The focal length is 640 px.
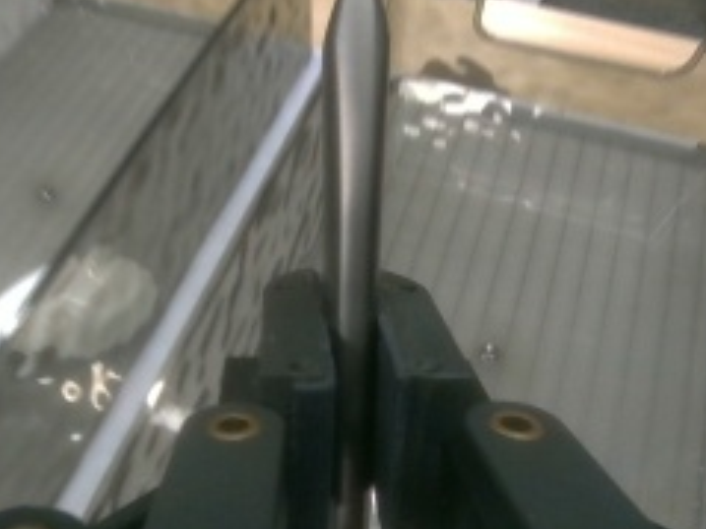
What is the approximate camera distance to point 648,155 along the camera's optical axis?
0.289m

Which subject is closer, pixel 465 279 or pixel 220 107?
pixel 220 107

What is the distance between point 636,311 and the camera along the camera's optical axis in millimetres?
249

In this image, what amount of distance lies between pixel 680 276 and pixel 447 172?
0.319 feet

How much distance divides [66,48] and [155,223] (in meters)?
0.163

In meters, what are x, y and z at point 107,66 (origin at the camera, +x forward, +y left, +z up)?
(0.308, 0.122, 0.098)

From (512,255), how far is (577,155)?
0.061 meters

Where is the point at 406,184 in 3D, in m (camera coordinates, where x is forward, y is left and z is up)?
(0.275, -0.021, 0.033)

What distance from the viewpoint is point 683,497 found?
0.704ft

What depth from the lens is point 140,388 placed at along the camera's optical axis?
224 mm

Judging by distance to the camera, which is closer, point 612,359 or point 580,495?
point 580,495

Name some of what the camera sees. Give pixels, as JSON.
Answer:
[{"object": "thin metal utensil", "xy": [353, 146]}]

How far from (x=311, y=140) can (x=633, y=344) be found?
0.138 meters

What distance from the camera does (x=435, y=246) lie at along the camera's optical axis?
26.0 cm

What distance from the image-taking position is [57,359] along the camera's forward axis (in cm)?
17.4

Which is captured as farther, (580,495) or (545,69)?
(545,69)

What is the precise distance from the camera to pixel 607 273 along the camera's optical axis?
25.7 cm

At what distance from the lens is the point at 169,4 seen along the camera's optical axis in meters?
0.328
